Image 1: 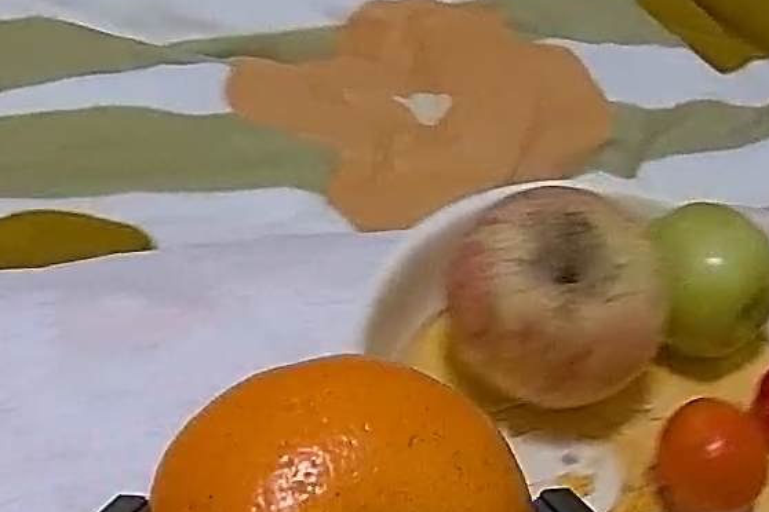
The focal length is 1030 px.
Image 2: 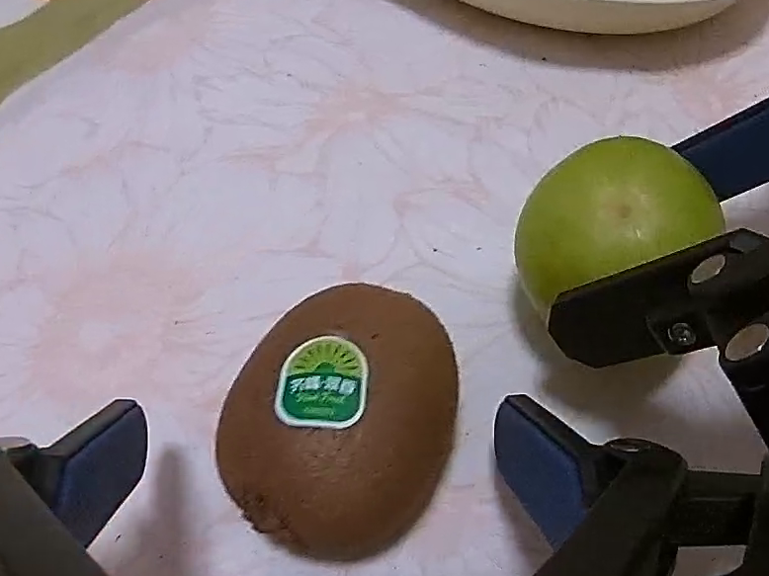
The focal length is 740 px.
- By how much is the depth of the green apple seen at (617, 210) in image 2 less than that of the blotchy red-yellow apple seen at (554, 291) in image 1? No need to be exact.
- 0.16 m.
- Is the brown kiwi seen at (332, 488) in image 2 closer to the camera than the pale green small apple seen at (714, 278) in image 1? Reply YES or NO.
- YES.
